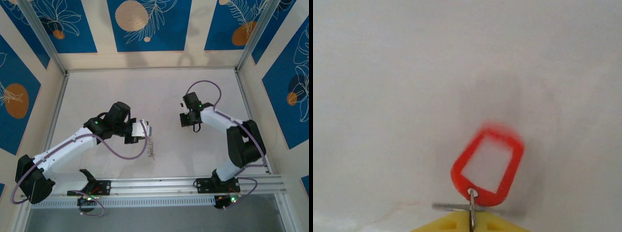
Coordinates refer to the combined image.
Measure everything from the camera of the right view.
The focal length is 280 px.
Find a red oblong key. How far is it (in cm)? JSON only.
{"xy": [512, 167], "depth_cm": 13.3}
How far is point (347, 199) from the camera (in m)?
0.141
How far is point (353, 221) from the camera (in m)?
0.142
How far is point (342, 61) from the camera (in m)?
0.135
